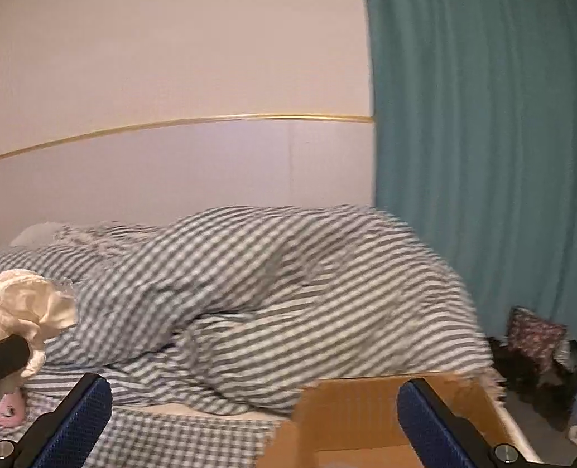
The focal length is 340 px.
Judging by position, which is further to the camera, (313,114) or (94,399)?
(313,114)

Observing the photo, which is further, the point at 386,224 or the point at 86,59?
the point at 86,59

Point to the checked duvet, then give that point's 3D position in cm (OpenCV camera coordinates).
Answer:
(256, 283), at (-5.2, 8.2, 56.3)

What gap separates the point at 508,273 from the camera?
5.146 ft

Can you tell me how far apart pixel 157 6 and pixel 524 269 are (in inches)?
86.49

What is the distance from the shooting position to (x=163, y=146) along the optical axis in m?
1.320

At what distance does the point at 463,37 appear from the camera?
1.259 metres

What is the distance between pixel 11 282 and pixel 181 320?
1.375 ft

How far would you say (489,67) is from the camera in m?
1.297

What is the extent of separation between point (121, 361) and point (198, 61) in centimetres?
117.6

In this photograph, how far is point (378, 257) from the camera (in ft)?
2.035

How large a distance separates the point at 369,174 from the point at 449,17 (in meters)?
0.894

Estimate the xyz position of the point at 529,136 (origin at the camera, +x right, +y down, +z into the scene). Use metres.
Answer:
(1.212, -0.530, 1.377)

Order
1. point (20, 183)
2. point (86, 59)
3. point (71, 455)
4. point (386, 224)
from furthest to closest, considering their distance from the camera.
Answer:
point (20, 183) > point (86, 59) > point (386, 224) > point (71, 455)

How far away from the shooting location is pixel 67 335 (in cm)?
51.6

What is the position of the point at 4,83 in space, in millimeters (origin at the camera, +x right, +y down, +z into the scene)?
(-1411, -850, 1200)

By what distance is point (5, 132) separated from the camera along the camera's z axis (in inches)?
49.68

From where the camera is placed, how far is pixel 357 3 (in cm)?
119.3
